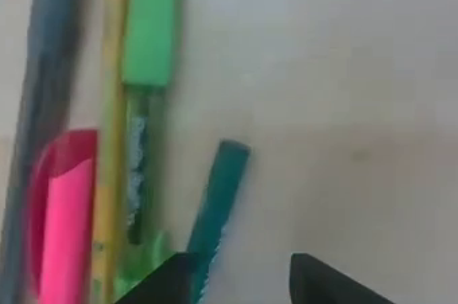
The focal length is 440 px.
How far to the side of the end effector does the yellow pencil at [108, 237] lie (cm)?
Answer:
3.6cm left
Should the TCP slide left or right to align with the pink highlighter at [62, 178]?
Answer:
Left
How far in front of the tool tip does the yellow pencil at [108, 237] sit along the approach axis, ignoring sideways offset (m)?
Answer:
Approximately 0.013m
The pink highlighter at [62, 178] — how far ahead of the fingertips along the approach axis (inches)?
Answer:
Approximately 0.7in
